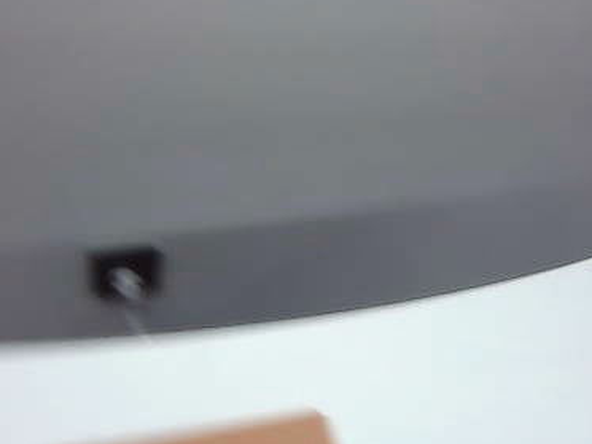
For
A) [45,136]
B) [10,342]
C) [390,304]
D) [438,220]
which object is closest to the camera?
[45,136]

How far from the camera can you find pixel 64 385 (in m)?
0.49

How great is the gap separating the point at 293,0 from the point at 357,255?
456 mm

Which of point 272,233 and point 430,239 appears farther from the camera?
point 430,239

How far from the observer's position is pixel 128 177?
868 millimetres

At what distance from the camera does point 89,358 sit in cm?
50.5

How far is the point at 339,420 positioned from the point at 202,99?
44.3cm

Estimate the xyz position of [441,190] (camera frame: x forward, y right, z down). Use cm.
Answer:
(106.7, 21.6, -4.7)

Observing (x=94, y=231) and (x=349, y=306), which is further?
(x=349, y=306)

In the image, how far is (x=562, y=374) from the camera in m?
0.57

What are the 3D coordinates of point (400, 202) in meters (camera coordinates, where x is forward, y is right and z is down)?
(1.056, 0.153, -0.028)

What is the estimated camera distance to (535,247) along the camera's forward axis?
1265 millimetres

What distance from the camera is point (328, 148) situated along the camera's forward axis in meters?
0.93

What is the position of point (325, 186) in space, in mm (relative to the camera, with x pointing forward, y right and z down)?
(982, 40, -48)

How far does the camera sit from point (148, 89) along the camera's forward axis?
79.0 centimetres

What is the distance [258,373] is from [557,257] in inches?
37.16

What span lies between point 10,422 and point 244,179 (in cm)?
51.1

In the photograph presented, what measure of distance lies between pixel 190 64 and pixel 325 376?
1.323 feet

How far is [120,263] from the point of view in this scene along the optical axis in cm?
96.3

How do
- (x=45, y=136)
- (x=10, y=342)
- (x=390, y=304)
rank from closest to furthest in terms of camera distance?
1. (x=45, y=136)
2. (x=10, y=342)
3. (x=390, y=304)

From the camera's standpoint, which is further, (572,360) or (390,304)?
(390,304)

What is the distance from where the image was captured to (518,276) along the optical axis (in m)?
1.31

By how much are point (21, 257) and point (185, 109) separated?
0.944 ft
